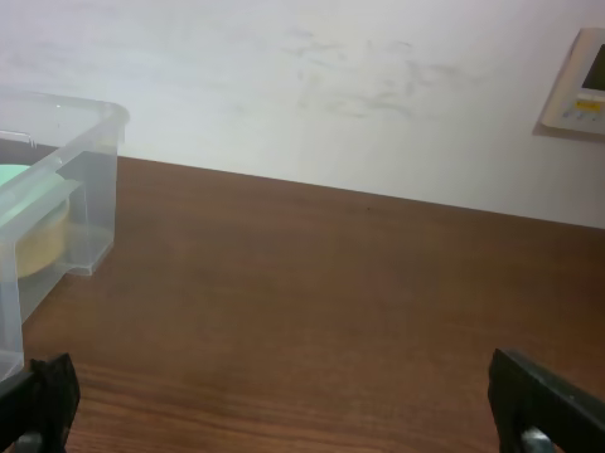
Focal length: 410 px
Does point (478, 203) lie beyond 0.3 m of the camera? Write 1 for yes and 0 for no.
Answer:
1
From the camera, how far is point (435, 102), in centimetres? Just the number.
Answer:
56.9
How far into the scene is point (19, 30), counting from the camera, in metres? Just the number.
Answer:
0.522
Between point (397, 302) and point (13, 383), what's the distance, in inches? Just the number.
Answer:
14.5
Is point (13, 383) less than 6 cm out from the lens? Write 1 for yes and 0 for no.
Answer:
0
